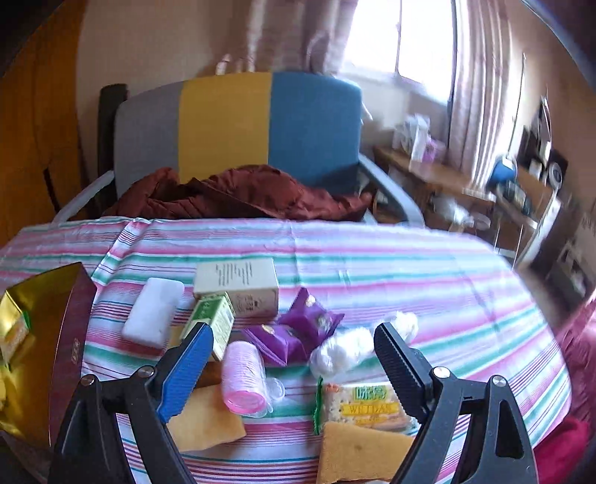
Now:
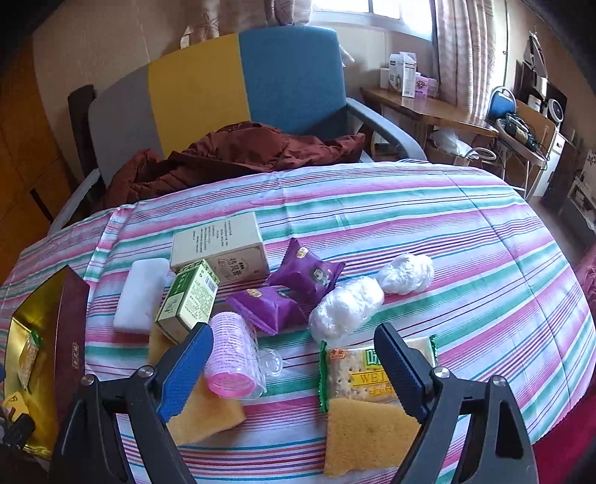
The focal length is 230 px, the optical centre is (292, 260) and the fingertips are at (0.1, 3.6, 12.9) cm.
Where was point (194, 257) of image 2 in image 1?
[217, 289]
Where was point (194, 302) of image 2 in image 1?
[218, 329]
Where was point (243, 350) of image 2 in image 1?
[259, 375]
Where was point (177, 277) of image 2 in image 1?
[200, 304]
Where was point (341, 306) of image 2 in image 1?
[340, 348]
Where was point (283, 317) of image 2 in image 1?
[290, 352]
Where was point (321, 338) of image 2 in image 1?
[318, 374]
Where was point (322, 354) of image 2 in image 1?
[319, 387]
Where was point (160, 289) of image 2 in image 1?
[173, 309]
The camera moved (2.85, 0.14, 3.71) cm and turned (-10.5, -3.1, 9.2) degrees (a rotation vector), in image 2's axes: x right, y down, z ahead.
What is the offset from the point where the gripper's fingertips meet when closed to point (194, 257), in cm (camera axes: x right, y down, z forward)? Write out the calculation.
Match in image 1: (217, 289)
Lens distortion: too large to triangulate
Depth by eye ≈ 20.7 cm
Right of the camera ≈ -9.5 cm
Down from the camera ≈ -0.3 cm
From the fingertips = (right, down, depth) - fingertips = (-9.5, -0.3, 20.7) - (0.1, 3.6, 12.9) = (-9.6, -3.9, 7.8) cm
Between the fingers? no
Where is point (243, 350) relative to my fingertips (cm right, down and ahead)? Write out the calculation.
Match in image 1: (259, 375)
Lens distortion: noticeable, but triangulation still works here
With the camera's turn undone = (259, 375) rotated by (10.5, 3.1, -9.2) degrees = (288, 328)
Shift in x = 288 - 243 = 45 px
Pixels from centre = 288 - 292 = -4 px
Depth = (focal length · move right - pixels from centre · move ahead) / shift = (230 · 2.85 - (-4) · 3.71) / 45 = (655.5 - (-14.84)) / 45 = 670.34 / 45 = 14.9 cm
Right of the camera ≈ -3.4 cm
Down from the camera ≈ 6.3 cm
From the fingertips = (right, down, depth) - fingertips = (-3.4, 6.3, 14.9) - (0.1, 3.6, 12.9) = (-3.5, 2.7, 2.0) cm
Between the fingers? no
